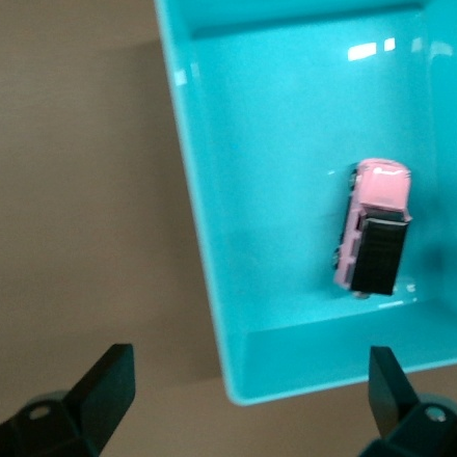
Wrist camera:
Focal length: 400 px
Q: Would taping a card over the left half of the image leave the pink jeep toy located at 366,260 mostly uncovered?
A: yes
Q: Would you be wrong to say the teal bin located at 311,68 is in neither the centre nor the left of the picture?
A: no
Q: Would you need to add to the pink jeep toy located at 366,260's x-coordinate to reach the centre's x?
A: no
